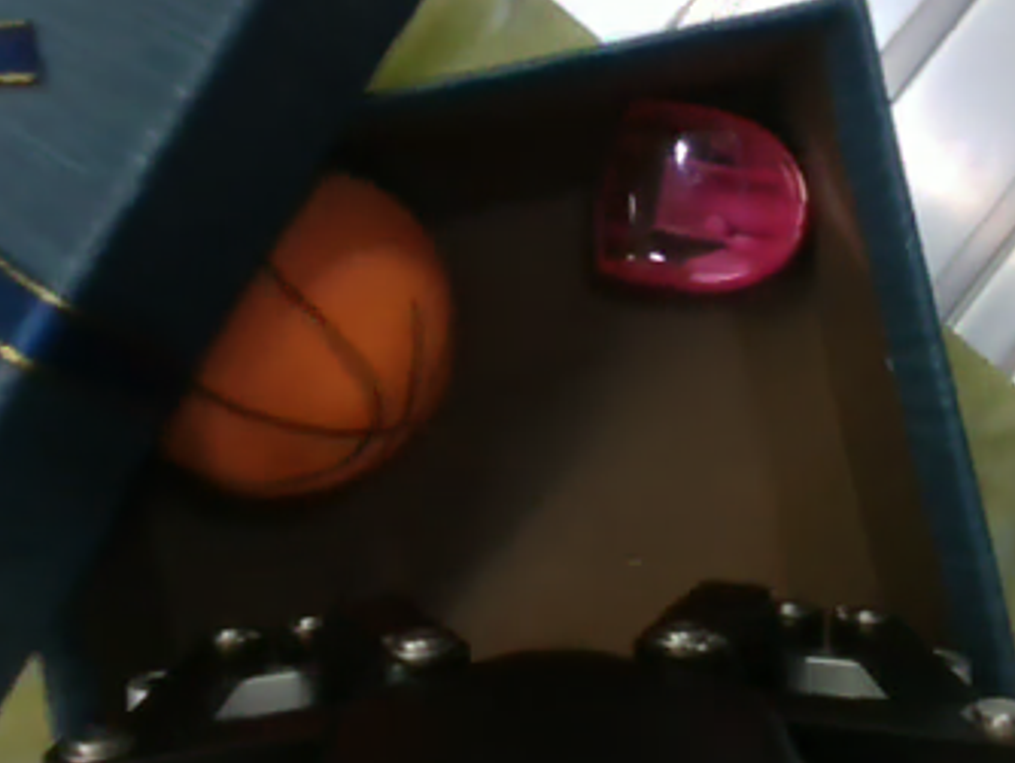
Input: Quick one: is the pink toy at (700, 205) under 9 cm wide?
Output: yes
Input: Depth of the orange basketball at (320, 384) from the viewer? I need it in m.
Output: Roughly 0.223 m from the viewpoint.
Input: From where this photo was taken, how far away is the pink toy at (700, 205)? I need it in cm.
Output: I'd estimate 26.6 cm.
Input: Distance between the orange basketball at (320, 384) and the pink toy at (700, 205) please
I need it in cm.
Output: Approximately 8.4 cm.
